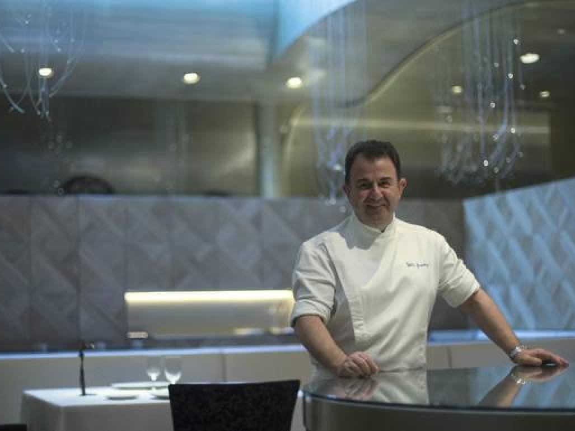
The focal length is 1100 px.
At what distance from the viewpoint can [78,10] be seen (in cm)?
681

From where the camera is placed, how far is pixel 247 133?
26.7ft

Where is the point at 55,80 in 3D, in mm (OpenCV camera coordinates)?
(-1468, -853, 6931)

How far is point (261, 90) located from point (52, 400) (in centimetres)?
448

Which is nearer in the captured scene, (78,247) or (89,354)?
(89,354)

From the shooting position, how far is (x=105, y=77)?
295 inches

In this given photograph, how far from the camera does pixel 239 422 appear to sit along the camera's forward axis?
335cm

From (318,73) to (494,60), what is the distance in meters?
1.25

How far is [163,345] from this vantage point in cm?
759

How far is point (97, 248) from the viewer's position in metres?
7.54

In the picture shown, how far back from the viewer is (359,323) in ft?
8.22

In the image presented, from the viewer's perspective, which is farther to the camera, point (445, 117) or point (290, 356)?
point (445, 117)

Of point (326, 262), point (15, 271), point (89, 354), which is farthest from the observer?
point (15, 271)

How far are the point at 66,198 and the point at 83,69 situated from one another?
0.92 meters

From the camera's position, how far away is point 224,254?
25.9 ft

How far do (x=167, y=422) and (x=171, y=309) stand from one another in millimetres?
3878

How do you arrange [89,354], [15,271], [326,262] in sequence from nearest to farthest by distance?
[326,262]
[89,354]
[15,271]

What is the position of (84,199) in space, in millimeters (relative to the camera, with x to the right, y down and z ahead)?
(-1398, -110, 7531)

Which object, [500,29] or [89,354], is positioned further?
[500,29]

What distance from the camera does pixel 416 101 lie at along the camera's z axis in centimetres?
829

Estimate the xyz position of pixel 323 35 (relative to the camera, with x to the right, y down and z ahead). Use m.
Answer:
(0.26, -1.26, 7.72)

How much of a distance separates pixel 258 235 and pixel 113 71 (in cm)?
156

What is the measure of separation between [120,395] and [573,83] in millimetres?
4503
